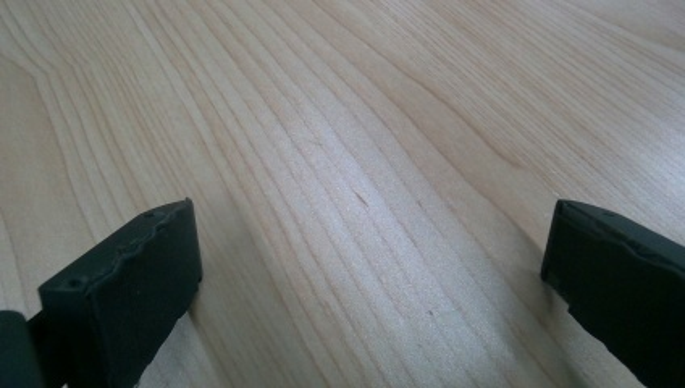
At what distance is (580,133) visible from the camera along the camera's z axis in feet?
0.375

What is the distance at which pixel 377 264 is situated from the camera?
96 mm

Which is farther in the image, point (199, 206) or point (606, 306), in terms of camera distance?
point (199, 206)

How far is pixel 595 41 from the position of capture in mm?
134

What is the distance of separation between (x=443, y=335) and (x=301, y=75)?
0.315 ft

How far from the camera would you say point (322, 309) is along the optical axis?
0.091m

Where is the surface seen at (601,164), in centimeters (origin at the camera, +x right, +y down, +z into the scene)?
(8.2, -0.9, 10.9)

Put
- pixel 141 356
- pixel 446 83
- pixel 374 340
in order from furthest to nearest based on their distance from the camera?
pixel 446 83 → pixel 374 340 → pixel 141 356

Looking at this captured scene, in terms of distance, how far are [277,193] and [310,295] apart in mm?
32

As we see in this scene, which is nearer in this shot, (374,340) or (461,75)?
(374,340)

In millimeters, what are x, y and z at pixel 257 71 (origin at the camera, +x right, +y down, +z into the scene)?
(-30, -44, 127)

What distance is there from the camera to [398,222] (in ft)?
0.333

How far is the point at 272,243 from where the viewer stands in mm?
99

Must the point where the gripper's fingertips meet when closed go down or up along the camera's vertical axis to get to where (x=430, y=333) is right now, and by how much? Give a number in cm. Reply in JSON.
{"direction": "down", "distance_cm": 2.9}

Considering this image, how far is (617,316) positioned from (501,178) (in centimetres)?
5.0

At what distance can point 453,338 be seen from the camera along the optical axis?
88 mm

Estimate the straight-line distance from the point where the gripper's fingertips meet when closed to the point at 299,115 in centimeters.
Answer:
4.1

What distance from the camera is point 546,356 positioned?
8.6 cm

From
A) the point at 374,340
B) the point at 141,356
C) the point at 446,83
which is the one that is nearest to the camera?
the point at 141,356

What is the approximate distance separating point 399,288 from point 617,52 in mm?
124

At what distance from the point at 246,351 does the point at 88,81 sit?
112mm

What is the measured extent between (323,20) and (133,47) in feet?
0.243

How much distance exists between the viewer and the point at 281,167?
0.360 feet

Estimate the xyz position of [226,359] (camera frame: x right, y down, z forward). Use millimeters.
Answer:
(-28, 41, 86)

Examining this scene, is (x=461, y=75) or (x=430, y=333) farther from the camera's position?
(x=461, y=75)

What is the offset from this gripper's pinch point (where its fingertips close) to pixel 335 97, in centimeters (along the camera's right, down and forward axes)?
(-1.1, -4.0, 1.0)

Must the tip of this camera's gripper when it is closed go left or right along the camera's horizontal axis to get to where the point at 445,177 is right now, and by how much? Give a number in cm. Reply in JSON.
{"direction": "right", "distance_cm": 2.3}
